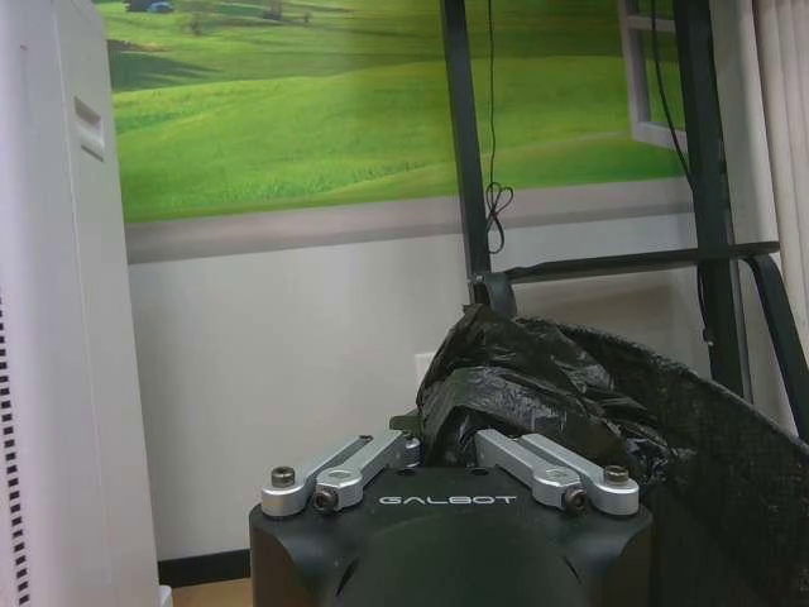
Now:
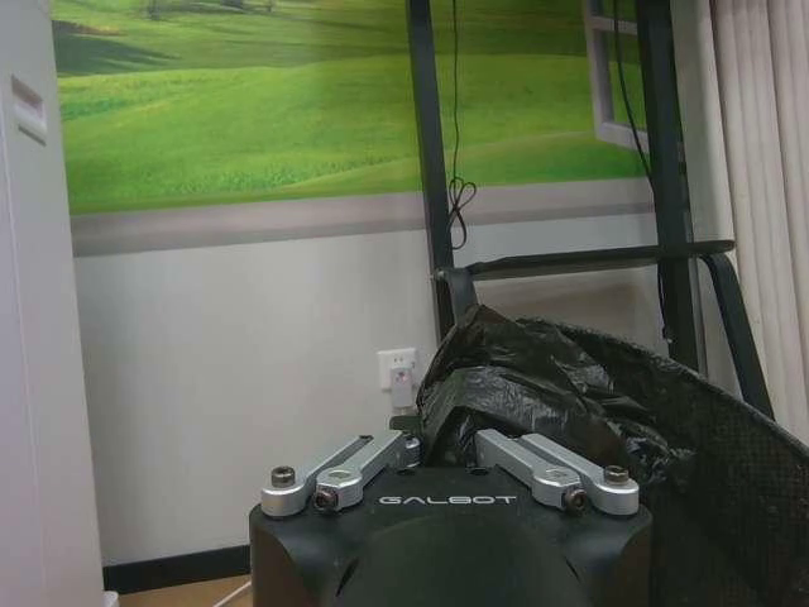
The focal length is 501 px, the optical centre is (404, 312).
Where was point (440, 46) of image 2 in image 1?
[475, 50]
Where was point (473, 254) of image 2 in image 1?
[511, 258]
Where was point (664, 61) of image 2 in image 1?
[703, 59]
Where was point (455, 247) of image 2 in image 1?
[493, 251]
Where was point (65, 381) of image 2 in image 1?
[122, 385]
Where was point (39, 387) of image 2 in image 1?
[101, 391]
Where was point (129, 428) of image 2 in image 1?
[176, 429]
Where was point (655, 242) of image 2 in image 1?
[694, 243]
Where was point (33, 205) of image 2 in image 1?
[94, 218]
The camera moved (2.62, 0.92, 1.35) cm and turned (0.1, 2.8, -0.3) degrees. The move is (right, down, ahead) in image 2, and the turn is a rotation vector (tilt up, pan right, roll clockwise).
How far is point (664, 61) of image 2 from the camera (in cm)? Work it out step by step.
In image 1: (703, 59)
Lens distortion: small
With the camera's turn undone = (703, 59) rotated by (-0.1, -2.8, 0.3) degrees = (672, 68)
Shift in x = 672 - 664 = 8 px, too small to triangulate
Depth ≈ 104.5 cm
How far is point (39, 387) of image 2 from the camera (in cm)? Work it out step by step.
In image 1: (101, 391)
Lens distortion: small
With the camera's turn undone = (101, 391) rotated by (-0.1, -2.8, 0.3) degrees = (66, 393)
Shift in x = 66 - 39 = 27 px
Pixels from centre = 66 - 404 = -338 px
Depth = (focal length · move right - pixels from centre · move ahead) / shift = (501 · 2.62 - (-338) · 1.35) / 27 = (1312.62 - (-456.3)) / 27 = 1768.92 / 27 = 65.5 cm
